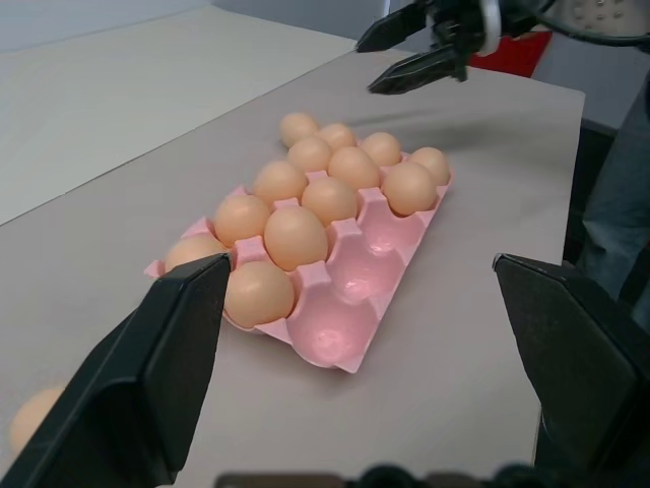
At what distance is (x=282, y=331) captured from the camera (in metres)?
0.193

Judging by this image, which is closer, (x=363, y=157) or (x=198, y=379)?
(x=198, y=379)

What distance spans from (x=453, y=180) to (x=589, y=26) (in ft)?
0.489

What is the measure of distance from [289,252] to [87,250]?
14.8 cm

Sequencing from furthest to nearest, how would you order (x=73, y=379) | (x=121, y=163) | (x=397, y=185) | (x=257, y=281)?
(x=121, y=163), (x=397, y=185), (x=257, y=281), (x=73, y=379)

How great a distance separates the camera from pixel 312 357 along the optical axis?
202 mm

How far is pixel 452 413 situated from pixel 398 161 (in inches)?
8.11

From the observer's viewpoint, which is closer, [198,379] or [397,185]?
[198,379]

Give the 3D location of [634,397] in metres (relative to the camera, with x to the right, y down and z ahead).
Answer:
(0.046, 0.023, 0.060)

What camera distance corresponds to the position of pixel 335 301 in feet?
0.719

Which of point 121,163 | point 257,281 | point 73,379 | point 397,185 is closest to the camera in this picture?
point 73,379

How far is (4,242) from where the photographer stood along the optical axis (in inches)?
10.68

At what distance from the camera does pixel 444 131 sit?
0.447m

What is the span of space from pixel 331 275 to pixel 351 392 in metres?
0.068

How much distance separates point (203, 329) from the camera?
81mm

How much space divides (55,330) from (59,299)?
0.079 ft

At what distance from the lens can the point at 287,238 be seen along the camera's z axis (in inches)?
9.18

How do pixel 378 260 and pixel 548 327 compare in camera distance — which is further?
pixel 378 260

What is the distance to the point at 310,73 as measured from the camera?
0.576 meters

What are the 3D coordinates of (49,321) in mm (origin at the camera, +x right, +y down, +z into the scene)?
(-159, 44, 227)

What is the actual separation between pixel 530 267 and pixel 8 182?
1.278ft

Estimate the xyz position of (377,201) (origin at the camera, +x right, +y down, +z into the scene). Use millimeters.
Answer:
(36, -31, 279)

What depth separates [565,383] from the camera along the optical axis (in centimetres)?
7.5
